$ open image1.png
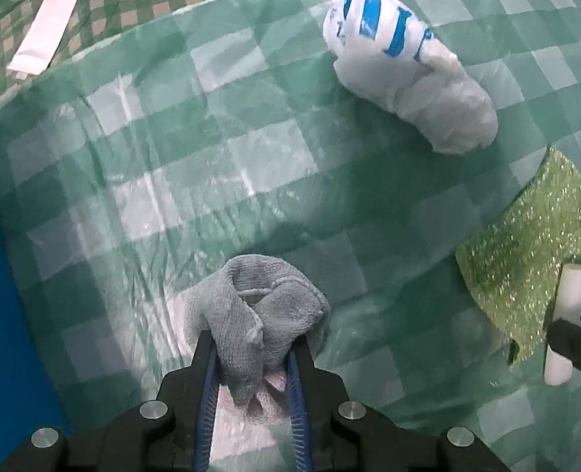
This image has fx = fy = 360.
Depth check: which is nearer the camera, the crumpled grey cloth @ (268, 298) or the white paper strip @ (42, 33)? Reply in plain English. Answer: Weighing the crumpled grey cloth @ (268, 298) against the white paper strip @ (42, 33) for camera distance, the nearer is the crumpled grey cloth.
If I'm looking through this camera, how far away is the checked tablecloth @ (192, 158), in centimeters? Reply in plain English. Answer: The checked tablecloth @ (192, 158) sits 16.7 cm from the camera.
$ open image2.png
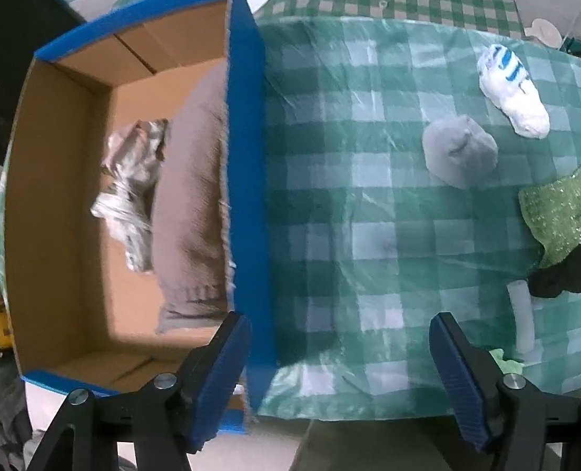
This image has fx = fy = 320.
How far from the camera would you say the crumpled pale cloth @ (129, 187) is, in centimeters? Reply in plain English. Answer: From the lens, the crumpled pale cloth @ (129, 187) is about 26.6 cm away.
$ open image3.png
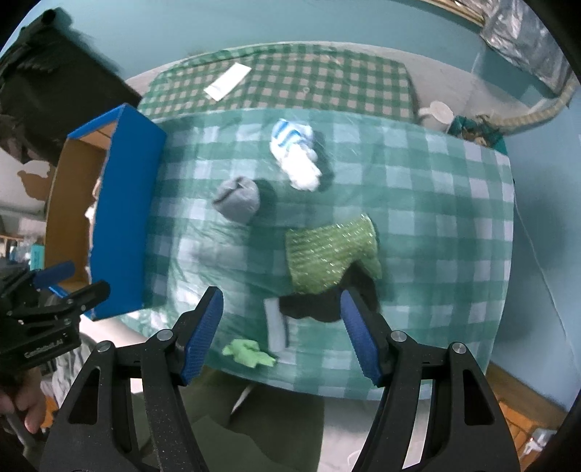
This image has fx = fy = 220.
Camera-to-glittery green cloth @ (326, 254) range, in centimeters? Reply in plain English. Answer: The glittery green cloth @ (326, 254) appears at a camera distance of 25.2 cm.
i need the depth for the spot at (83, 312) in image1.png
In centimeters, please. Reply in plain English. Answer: Seen from the camera, the spot at (83, 312) in image1.png lies at a depth of 16.0 cm.
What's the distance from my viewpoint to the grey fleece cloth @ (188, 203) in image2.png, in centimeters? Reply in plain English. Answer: The distance from the camera to the grey fleece cloth @ (188, 203) in image2.png is 20.1 cm.
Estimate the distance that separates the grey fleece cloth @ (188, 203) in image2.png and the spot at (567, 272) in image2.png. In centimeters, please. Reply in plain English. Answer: The straight-line distance between the grey fleece cloth @ (188, 203) in image2.png and the spot at (567, 272) in image2.png is 31.5 cm.
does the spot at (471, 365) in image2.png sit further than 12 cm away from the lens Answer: No.
